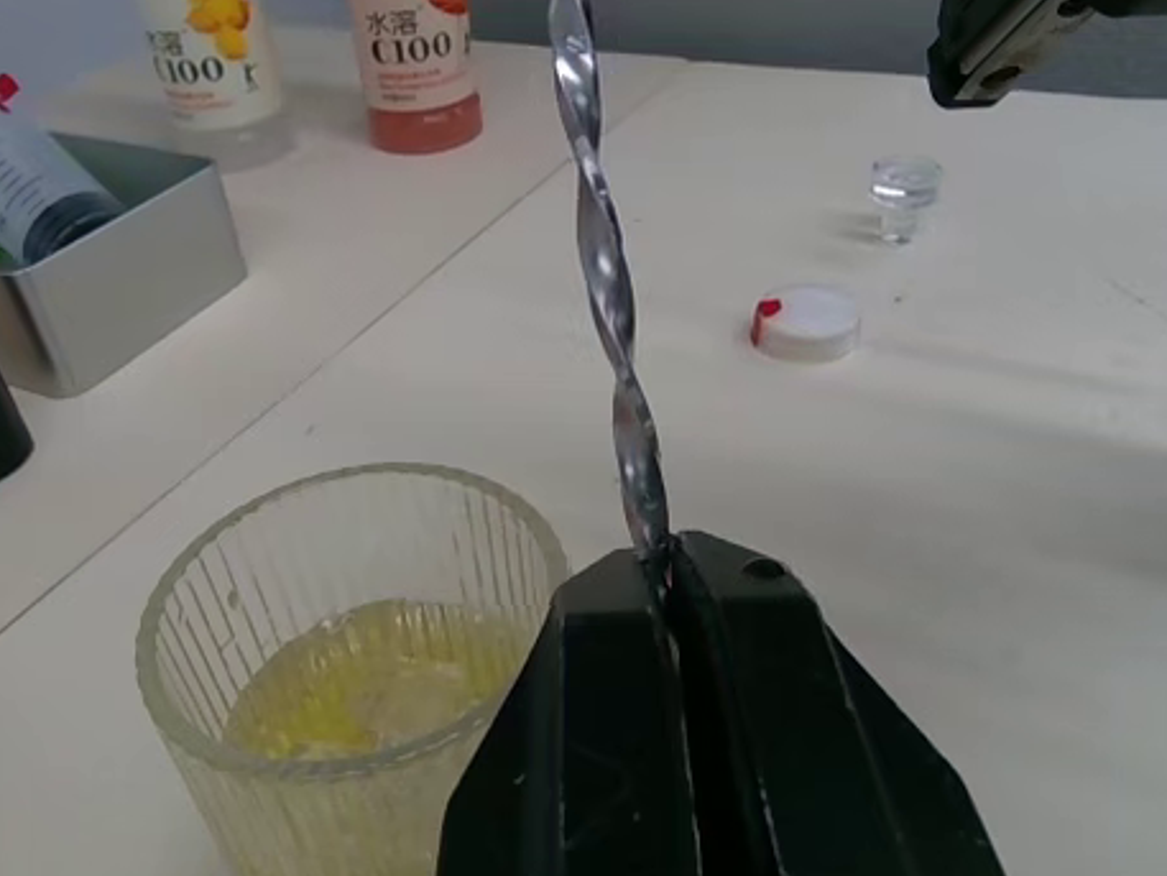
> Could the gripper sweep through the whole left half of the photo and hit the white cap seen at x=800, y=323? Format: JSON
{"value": "no"}
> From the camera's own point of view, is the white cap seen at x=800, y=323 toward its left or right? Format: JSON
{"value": "right"}
